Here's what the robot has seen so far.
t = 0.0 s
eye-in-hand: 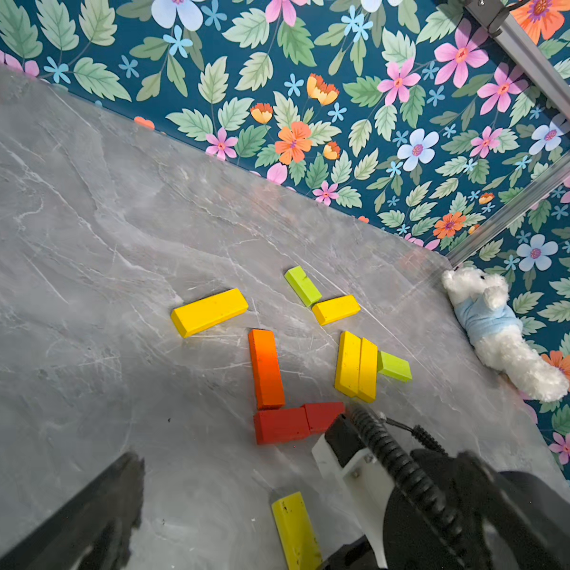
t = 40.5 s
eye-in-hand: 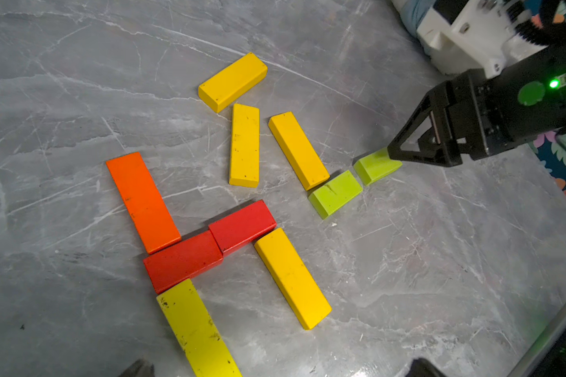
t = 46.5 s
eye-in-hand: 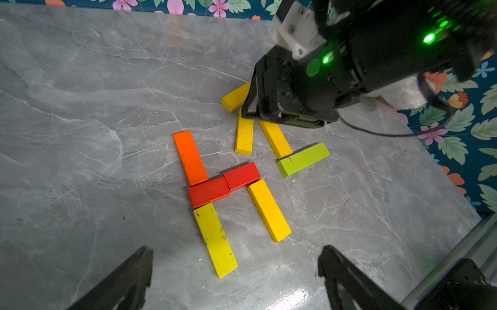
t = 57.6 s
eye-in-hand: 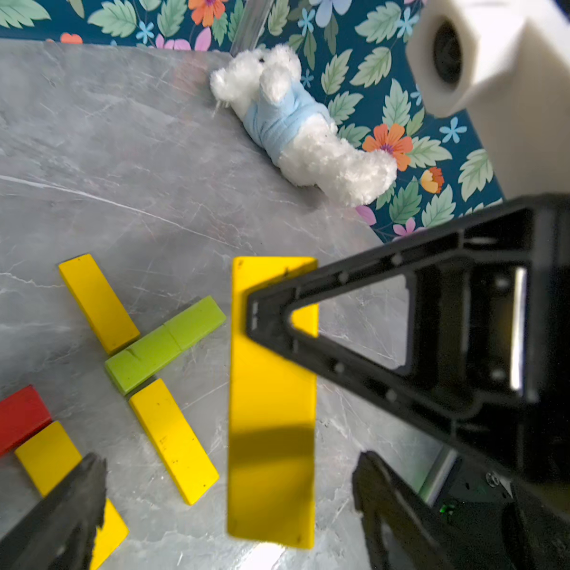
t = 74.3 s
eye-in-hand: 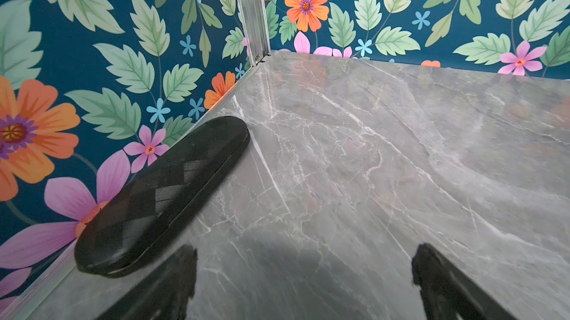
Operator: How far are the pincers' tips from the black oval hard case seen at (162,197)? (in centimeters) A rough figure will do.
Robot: 14 cm
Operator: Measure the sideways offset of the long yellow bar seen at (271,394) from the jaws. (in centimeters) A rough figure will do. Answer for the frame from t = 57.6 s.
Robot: 1 cm right
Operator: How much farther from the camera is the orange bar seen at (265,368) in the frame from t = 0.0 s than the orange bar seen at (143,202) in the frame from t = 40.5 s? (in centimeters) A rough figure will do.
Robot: 14 cm
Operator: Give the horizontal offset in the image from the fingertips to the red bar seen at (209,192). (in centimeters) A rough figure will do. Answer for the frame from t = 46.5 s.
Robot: 5 cm left
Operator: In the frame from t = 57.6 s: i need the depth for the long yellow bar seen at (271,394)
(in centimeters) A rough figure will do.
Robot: 11 cm
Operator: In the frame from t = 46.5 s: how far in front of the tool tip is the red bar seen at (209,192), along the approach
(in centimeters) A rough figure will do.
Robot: 15 cm
